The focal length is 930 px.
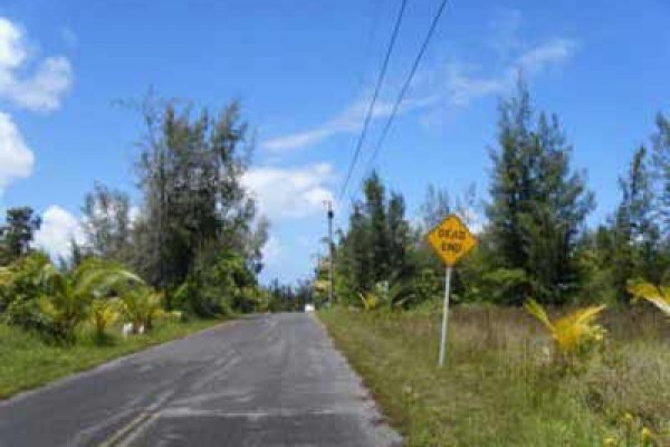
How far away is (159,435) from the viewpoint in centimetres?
1139

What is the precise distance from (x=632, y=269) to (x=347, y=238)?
2479 centimetres

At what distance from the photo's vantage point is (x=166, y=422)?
12.4 m

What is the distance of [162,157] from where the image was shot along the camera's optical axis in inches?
2023

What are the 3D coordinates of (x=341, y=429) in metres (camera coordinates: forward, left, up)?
(11.68, -0.08, -2.60)

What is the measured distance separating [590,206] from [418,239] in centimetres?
2058

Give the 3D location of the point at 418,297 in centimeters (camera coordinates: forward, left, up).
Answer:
(5031, -452, -404)

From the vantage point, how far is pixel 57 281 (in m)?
26.8

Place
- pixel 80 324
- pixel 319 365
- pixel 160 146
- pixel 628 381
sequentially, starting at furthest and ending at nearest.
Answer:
pixel 160 146 > pixel 80 324 > pixel 319 365 > pixel 628 381

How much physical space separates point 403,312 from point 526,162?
30.9 ft

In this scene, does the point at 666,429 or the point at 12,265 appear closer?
the point at 666,429

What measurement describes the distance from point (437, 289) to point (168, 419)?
134ft

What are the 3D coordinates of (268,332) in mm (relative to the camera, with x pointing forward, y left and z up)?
(37844, 2717, -4453)

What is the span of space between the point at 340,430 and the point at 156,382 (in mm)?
7049

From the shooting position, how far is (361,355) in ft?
73.8

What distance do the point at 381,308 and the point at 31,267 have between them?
2228cm

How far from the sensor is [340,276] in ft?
237

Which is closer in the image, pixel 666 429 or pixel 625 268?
pixel 666 429

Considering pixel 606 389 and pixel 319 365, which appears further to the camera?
pixel 319 365

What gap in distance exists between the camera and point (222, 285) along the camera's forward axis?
68.2 metres

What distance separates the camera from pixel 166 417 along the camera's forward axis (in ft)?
42.5

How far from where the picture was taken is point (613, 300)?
3362 cm

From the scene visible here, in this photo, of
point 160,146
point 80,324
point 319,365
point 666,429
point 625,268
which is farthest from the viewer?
point 160,146
